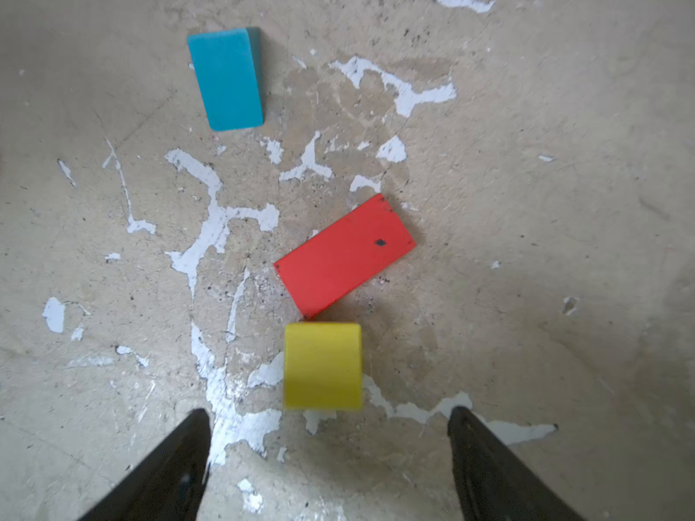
Question: How far away from the viewer does the yellow block at pixel <323, 365> sit? Roughly is fine. Tell me briefly.
Answer: 11 cm, roughly.

Question: How far away from the viewer does the teal block at pixel <227, 78> sit? Roughly is fine. Tell me briefly.
Answer: 14 cm, roughly.

Question: How far away from the viewer does the table at pixel <588, 180> sit? Roughly is fine. Tell me briefly.
Answer: 16 cm, roughly.

Question: How far away from the viewer does point <232, 397> sit? Roughly is fine. Tell me briefly.
Answer: 14 cm, roughly.

Question: How far away from the viewer does point <35, 166> sit? Roughly is fine. Tell me briefly.
Answer: 15 cm, roughly.

Question: How far away from the viewer does the red block at pixel <345, 255> sit? Roughly is fine. Tell me briefly.
Answer: 13 cm, roughly.

Question: Which one is closer to the lens, point <416, 128> or point <222, 496>, in this image? Answer in a sentence.
Answer: Pretty sure it's point <222, 496>.

